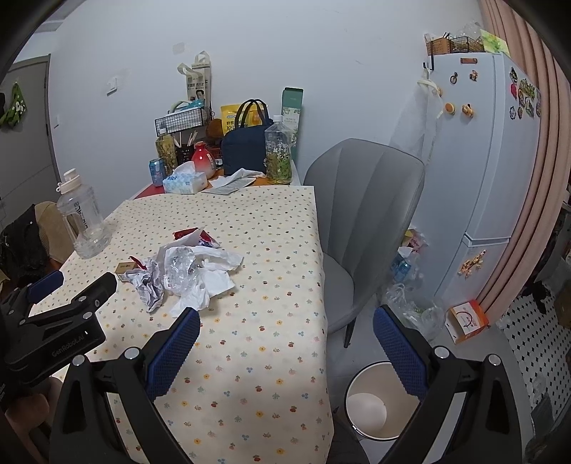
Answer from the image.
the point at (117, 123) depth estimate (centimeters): 85.3
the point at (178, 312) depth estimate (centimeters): 29.7
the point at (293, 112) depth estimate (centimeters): 87.8
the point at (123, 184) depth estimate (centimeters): 107.8
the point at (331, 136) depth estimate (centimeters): 100.6
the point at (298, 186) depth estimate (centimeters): 66.4
